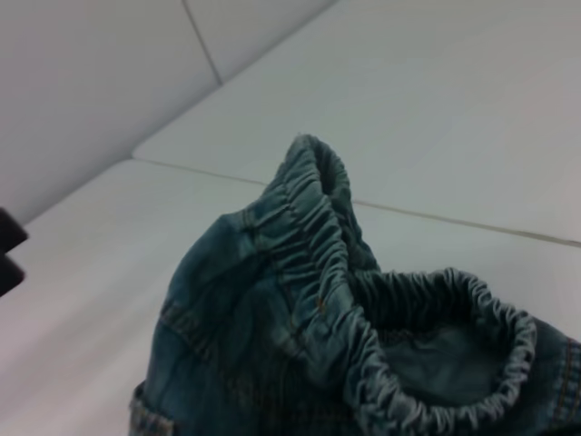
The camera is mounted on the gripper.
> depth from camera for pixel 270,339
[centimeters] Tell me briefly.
From the lens, pixel 270,339 is about 26 cm away.
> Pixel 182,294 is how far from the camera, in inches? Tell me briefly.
In camera coordinates, pixel 182,294 has a depth of 10 in.
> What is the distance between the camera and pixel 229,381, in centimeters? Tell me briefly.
The camera is separated from pixel 229,381 by 26 cm.
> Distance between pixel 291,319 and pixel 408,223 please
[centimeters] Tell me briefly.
The direct distance between pixel 291,319 and pixel 408,223 works out to 20 cm.
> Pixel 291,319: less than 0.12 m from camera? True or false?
false
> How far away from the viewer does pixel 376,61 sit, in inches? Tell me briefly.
The z-distance from the camera to pixel 376,61 is 28 in.
